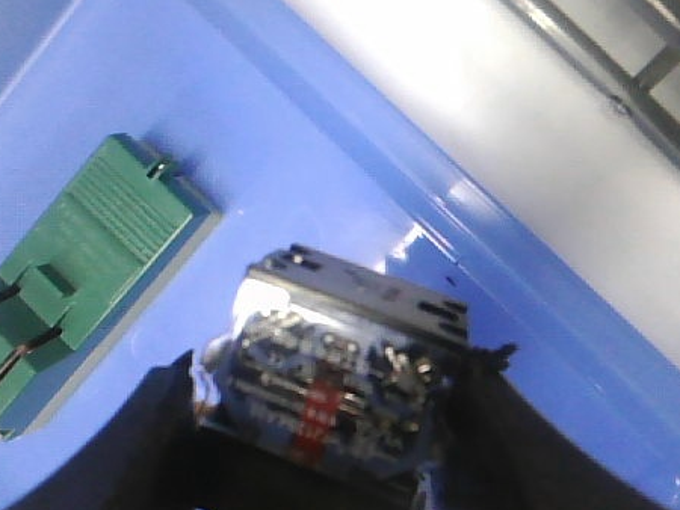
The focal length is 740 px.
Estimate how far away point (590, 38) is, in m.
0.234
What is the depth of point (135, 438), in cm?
9.4
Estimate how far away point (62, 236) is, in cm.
26.2
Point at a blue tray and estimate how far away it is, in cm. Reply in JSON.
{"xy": [85, 27], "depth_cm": 29.0}
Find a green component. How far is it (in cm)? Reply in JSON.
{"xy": [15, 334], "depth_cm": 25.5}
